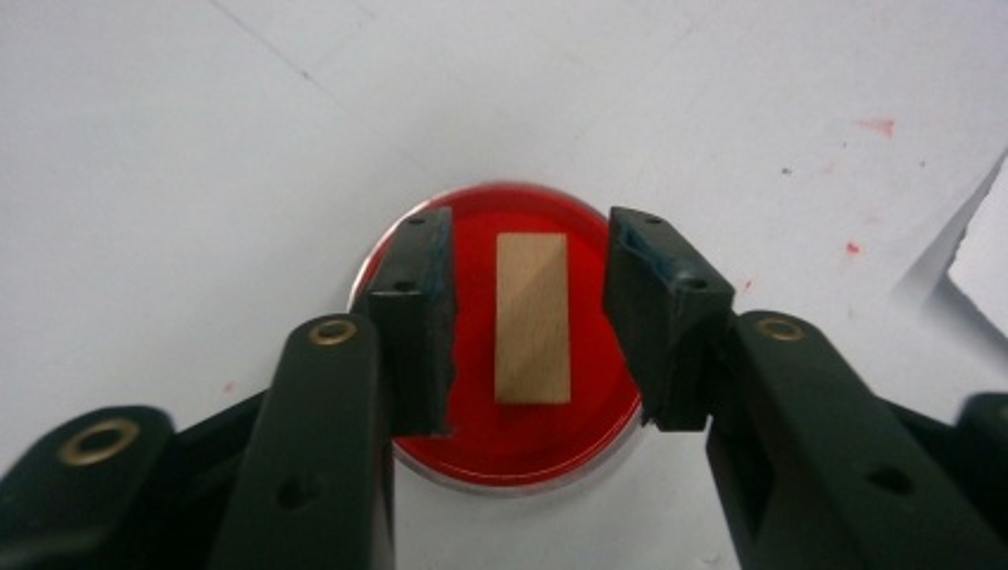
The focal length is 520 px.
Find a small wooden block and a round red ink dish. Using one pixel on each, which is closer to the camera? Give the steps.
Small wooden block: pixel (533, 326), depth ≈ 9.9 cm
Round red ink dish: pixel (519, 447), depth ≈ 12.2 cm
Depths: 9.9 < 12.2
Closer to the camera: small wooden block
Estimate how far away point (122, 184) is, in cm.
15.4
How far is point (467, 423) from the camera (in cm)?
12.4
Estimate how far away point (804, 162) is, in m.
0.157
